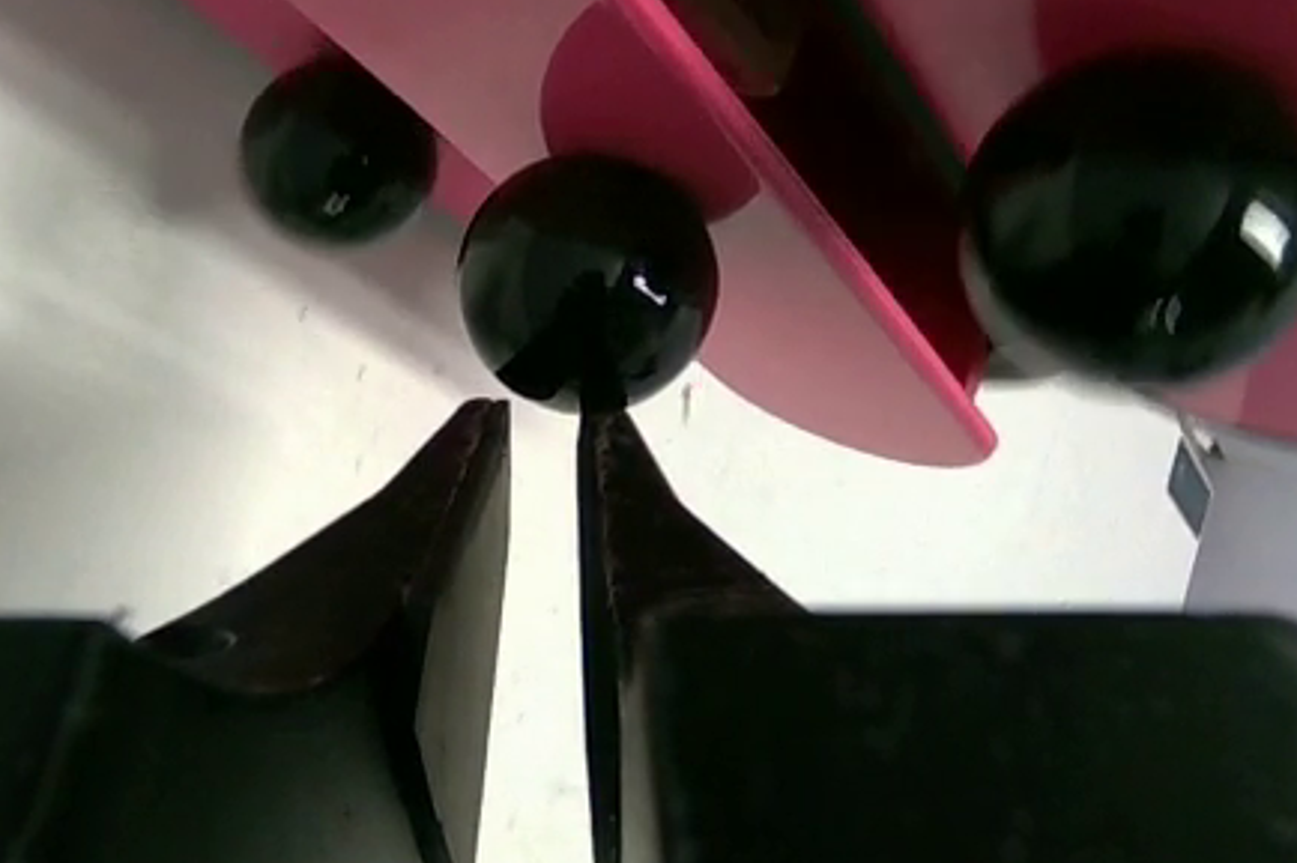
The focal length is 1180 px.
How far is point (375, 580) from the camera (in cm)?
8.8
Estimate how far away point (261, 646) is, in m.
0.072
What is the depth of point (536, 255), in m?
0.133
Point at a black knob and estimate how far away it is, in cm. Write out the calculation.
Location: (590, 270)
Endpoints: (458, 283), (715, 283)
Apparent size = 715 - 458 = 257 px
Physical size ≈ 3.1 cm
Depth = focal length * physical size / apparent size = 1180 * 3.1 / 257 = 14.2 cm
